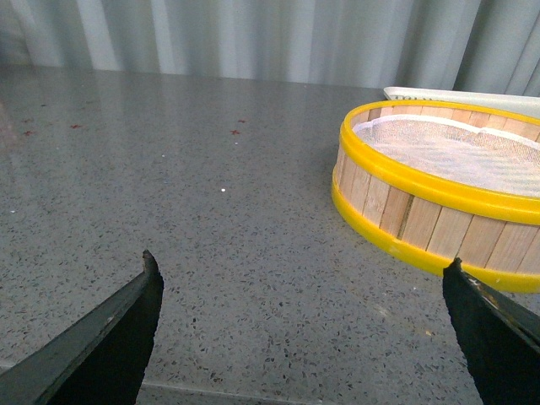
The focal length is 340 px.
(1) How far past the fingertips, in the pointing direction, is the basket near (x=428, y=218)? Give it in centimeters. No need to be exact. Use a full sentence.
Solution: Moving straight along its axis, the tool tip reaches the level of the basket after 11 cm.
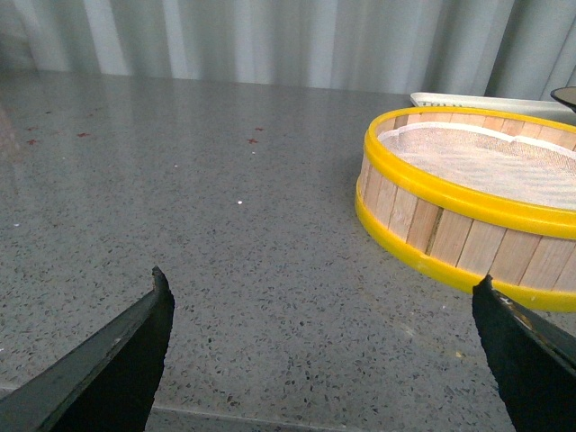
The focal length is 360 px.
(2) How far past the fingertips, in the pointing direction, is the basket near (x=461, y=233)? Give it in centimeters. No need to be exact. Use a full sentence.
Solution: Moving straight along its axis, the tool tip reaches the level of the basket after 11 cm.
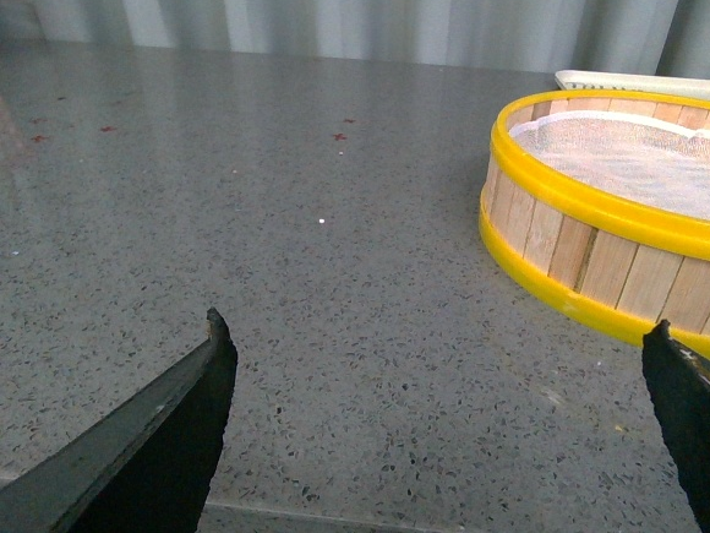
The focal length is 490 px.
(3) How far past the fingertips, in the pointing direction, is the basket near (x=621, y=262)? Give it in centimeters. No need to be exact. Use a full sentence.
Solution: Moving straight along its axis, the tool tip reaches the level of the basket after 11 cm.
